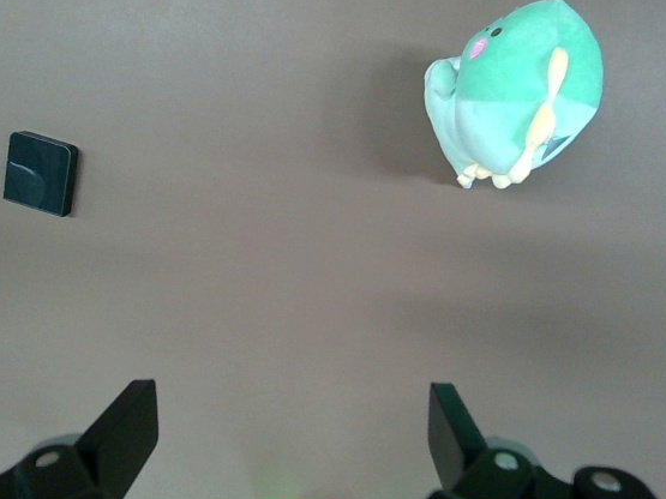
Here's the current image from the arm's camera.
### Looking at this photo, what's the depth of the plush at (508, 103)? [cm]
33.4 centimetres

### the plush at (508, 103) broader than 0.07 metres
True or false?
True

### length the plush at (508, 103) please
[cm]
16.8 centimetres

